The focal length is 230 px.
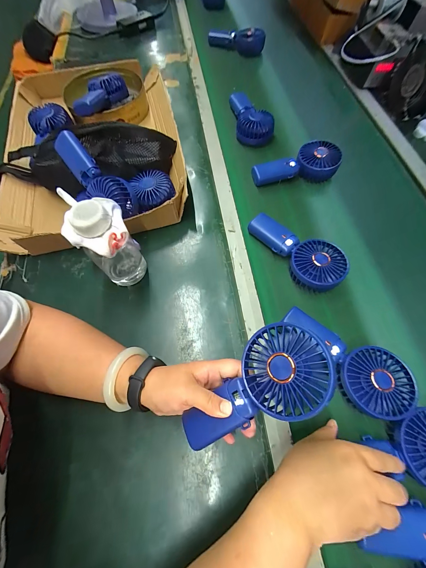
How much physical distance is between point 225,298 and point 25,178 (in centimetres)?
46.7

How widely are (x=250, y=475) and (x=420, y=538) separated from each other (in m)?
0.181

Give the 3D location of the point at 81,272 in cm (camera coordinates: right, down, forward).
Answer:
(-22.8, -2.0, 40.1)

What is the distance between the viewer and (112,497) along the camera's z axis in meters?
0.278

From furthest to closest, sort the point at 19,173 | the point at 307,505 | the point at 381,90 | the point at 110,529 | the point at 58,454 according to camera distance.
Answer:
the point at 381,90 > the point at 19,173 > the point at 58,454 > the point at 110,529 > the point at 307,505

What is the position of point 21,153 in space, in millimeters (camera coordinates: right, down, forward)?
(-373, -254, 451)

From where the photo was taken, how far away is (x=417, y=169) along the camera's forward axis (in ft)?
1.710

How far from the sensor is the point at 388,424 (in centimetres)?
30.3

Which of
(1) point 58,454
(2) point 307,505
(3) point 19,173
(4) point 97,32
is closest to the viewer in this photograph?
(2) point 307,505

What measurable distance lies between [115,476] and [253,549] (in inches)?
7.06

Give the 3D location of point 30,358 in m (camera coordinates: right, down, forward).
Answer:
(-0.222, 0.091, 0.281)

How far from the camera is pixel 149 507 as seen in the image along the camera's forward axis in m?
0.273

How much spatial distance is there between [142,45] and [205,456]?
1073mm

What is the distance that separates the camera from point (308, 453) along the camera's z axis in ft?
0.810

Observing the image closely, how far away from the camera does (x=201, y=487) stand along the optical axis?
10.98 inches

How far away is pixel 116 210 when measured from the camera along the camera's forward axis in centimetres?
30.1

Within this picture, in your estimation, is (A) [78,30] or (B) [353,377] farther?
(A) [78,30]

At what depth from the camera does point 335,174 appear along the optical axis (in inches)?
20.14

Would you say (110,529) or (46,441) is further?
(46,441)

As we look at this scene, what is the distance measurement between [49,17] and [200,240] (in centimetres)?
109.0

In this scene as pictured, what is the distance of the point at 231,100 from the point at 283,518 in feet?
2.568

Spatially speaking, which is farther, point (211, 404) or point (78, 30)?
point (78, 30)

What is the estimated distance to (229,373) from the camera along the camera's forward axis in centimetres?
26.6
